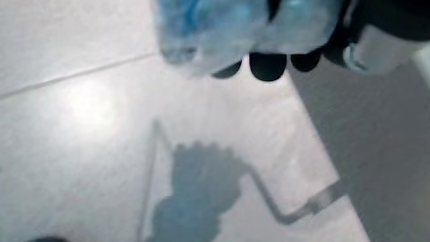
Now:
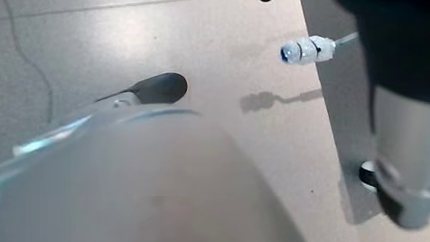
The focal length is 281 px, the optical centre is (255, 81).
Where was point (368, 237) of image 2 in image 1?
out of view
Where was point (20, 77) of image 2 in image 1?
out of view
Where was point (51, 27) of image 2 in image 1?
out of view
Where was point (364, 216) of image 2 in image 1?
out of view
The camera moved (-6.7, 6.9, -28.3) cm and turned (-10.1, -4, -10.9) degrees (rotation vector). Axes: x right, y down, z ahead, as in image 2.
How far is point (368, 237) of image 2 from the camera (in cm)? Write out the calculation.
Match in image 1: out of view, so can't triangulate
Depth ≈ 74.7 cm
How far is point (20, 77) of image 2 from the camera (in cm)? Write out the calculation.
Match in image 1: out of view, so can't triangulate
Depth ≈ 53.9 cm
